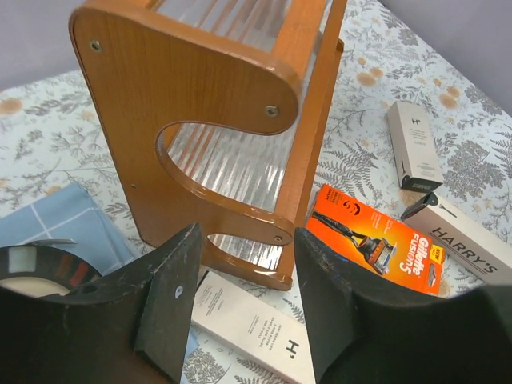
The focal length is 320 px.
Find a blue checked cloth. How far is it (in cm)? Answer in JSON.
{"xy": [68, 214], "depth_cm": 38.1}
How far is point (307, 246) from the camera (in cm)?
11.6
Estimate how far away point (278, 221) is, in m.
0.246
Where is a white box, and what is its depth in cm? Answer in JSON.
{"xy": [418, 170], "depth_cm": 48.9}
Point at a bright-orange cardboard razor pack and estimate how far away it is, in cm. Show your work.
Location: (397, 252)
Endpoints: (312, 209), (441, 274)
Size in the image = √((441 - 312)² + (274 - 209)²) = 144 px
True size ≈ 20.1 cm
Distance from the camera = focal length × true size / size in the image = 320 × 20.1 / 144 = 44.7 cm
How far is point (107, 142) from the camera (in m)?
0.209
